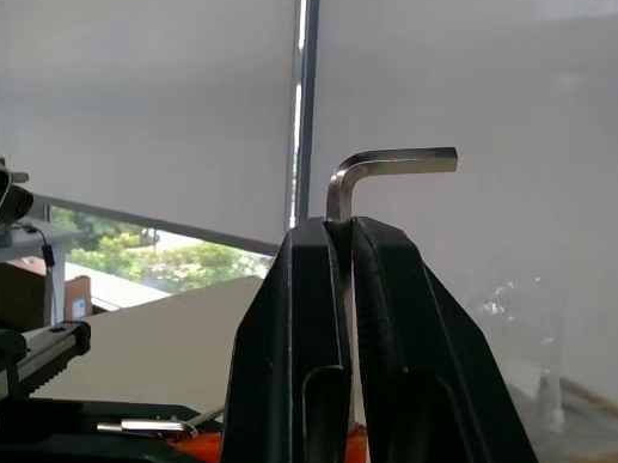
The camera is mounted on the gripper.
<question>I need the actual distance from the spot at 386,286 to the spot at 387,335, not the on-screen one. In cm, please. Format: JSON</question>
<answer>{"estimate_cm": 0.8}</answer>
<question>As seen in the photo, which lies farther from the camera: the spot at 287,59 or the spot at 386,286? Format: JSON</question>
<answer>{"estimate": "spot at 287,59"}</answer>
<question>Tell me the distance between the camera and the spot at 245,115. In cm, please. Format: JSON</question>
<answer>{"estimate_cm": 87.7}</answer>
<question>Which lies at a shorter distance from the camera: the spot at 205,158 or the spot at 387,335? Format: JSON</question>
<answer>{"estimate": "spot at 387,335"}</answer>
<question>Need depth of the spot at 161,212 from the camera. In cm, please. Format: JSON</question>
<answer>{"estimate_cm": 103.0}</answer>
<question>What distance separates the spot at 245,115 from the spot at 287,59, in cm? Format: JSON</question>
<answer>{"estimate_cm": 13.2}</answer>
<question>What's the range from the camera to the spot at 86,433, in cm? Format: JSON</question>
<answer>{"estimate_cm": 11.5}</answer>
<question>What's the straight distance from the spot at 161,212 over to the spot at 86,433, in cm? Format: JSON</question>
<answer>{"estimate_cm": 95.9}</answer>
